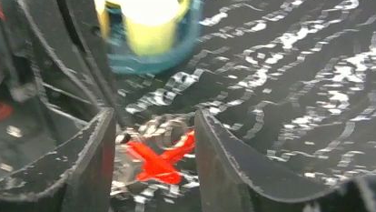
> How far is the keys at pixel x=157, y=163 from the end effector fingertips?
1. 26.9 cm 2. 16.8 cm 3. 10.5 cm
3
